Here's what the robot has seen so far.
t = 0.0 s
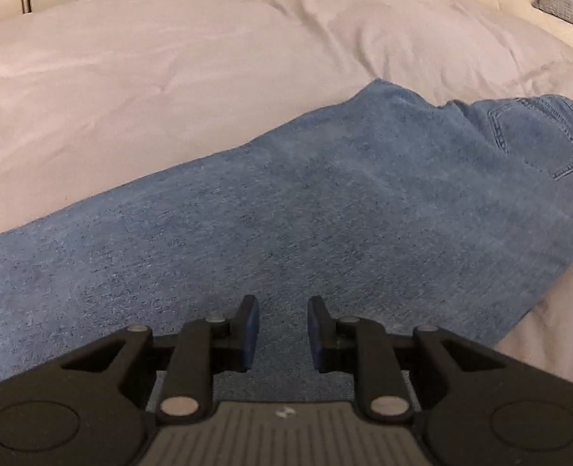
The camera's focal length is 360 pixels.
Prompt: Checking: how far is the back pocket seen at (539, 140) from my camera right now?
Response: 0.325 m

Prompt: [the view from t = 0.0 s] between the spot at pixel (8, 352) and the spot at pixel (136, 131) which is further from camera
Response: The spot at pixel (136, 131)

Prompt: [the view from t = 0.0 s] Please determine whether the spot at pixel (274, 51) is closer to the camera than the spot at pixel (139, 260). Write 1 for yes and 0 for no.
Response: 0

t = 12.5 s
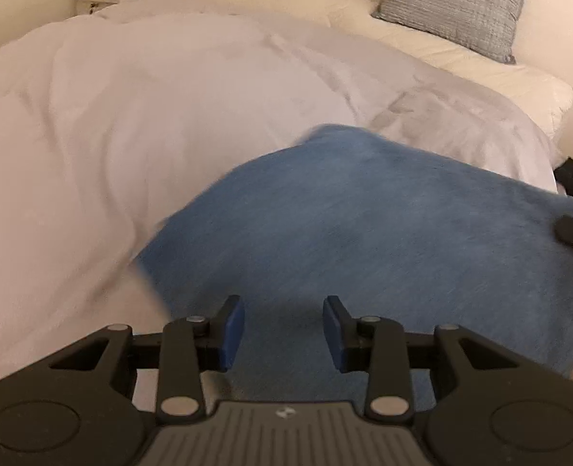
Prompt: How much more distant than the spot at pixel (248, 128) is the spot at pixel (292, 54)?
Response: 0.199 m

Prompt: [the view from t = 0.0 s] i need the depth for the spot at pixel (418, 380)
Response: 0.086 m

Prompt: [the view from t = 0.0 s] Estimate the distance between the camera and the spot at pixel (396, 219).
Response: 0.225 m

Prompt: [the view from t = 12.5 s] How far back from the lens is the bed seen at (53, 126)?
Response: 0.383 m

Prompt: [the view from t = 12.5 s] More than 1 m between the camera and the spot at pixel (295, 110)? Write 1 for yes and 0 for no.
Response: 0

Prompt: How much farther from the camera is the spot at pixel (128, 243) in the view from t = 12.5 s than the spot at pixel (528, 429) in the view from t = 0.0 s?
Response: 0.254 m

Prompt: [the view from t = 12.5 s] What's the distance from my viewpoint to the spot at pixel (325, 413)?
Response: 0.061 m

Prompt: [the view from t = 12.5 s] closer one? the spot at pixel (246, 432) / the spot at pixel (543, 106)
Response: The spot at pixel (246, 432)

